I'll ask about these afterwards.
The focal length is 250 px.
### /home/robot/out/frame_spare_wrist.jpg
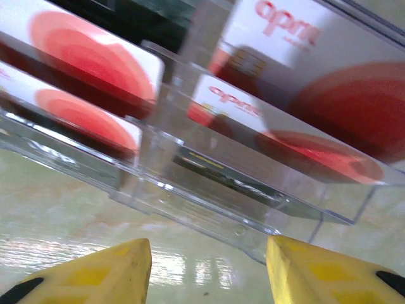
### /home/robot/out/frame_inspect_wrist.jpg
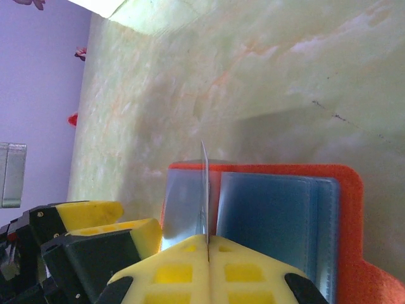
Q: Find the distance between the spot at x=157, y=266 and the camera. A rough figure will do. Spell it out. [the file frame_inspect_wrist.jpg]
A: Seven centimetres
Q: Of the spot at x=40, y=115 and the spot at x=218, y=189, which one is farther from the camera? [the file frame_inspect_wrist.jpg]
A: The spot at x=40, y=115
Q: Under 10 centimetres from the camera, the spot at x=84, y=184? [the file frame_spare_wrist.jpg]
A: No
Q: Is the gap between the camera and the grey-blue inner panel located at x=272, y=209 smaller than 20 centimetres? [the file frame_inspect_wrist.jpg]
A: Yes
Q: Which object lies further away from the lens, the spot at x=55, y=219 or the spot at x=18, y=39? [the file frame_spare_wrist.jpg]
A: The spot at x=55, y=219
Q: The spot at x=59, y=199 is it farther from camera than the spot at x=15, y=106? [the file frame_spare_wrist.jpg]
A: Yes
